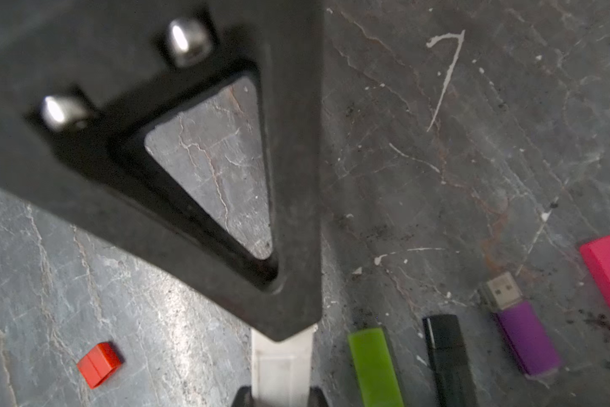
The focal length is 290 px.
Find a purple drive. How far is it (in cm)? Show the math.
Pixel: (518, 322)
Endpoints: (504, 334), (537, 317)
Apparent size = √((537 - 504)² + (334 - 317)²) = 37 px
Actual size ≈ 1.8 cm
Depth = focal length × actual size / apparent size = 290 × 1.8 / 37 = 14.1 cm
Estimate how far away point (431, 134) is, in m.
0.172
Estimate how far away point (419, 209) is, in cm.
16.5
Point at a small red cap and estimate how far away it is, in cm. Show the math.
Pixel: (100, 361)
Endpoints: (87, 352), (109, 376)
Apparent size = √((109 - 87)² + (376 - 352)²) = 33 px
Actual size ≈ 1.7 cm
Depth = focal length × actual size / apparent size = 290 × 1.7 / 33 = 14.9 cm
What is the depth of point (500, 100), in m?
0.172
